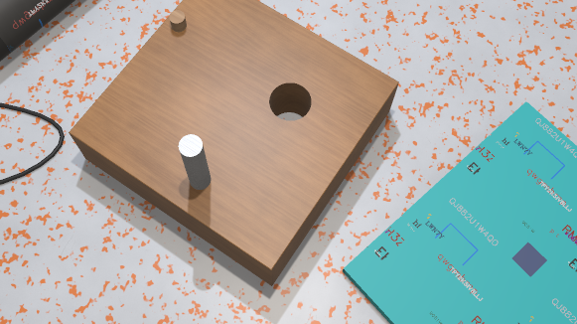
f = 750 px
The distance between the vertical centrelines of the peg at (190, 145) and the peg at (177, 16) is 5.4 in.
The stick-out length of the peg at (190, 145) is 2.7 in.
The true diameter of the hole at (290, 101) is 1.3 in.
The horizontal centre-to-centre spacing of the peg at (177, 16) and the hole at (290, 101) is 4.6 in.
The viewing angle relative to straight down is 21 deg.
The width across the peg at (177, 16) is 0.5 in.
